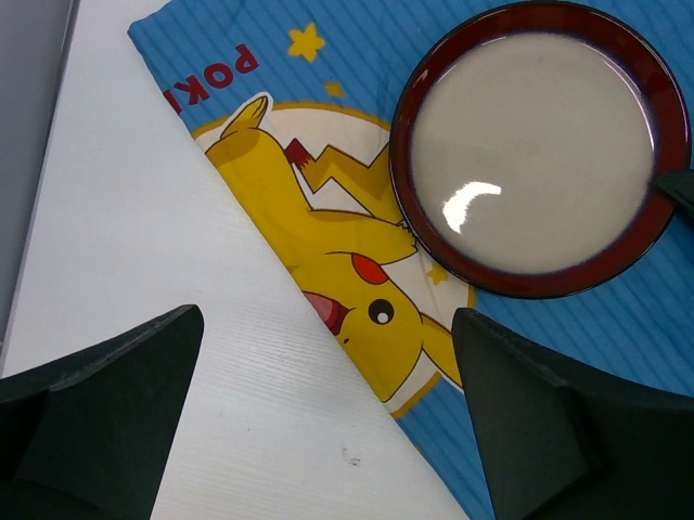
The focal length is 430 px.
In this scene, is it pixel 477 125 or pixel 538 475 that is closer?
pixel 538 475

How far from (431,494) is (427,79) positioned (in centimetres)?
30.7

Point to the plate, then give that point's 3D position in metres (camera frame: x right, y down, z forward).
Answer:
(537, 152), at (0.140, -0.083, 0.302)

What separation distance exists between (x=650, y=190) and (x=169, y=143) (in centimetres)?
35.2

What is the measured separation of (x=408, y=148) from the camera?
0.991ft

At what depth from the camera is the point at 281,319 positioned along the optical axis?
1.054ft

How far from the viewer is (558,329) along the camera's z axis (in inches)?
12.25

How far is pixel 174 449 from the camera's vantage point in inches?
12.91

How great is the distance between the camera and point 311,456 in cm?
32.4

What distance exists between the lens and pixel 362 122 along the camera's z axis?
1.022 ft

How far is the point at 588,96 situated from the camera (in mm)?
299

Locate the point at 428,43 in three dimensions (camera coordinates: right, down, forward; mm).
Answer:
(63, -164, 308)

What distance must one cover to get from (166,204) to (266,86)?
0.382 feet

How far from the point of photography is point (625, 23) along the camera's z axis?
28.4cm

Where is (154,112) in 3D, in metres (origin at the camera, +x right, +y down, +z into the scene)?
(-0.143, -0.118, 0.320)

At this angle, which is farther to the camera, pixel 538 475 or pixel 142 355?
pixel 142 355

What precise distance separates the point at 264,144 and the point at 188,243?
0.309 ft

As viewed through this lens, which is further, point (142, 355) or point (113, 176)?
point (113, 176)
